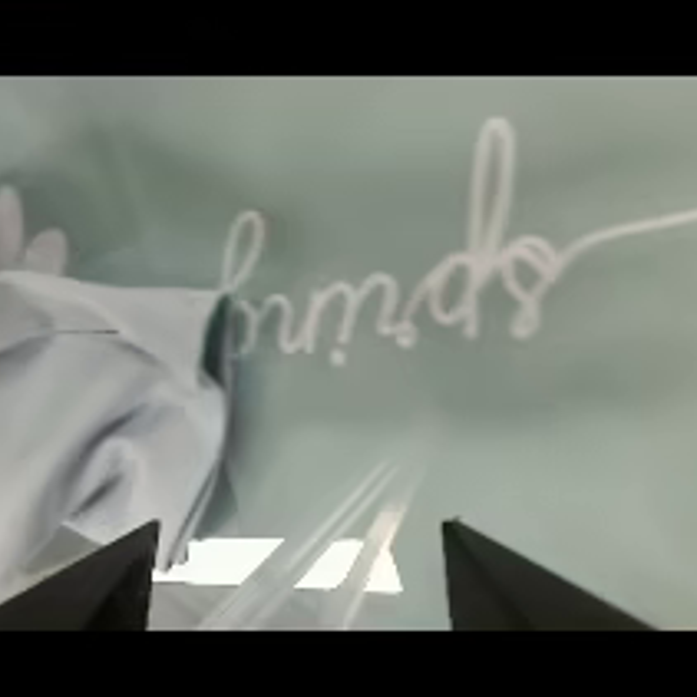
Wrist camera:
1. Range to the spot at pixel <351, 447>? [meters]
0.218
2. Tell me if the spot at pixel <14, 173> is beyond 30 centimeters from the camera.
no
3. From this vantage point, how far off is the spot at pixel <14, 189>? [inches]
9.6
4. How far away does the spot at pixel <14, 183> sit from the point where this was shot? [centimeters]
24.2
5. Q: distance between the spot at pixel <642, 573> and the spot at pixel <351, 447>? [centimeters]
8.1
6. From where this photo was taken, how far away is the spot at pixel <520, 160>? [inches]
6.8
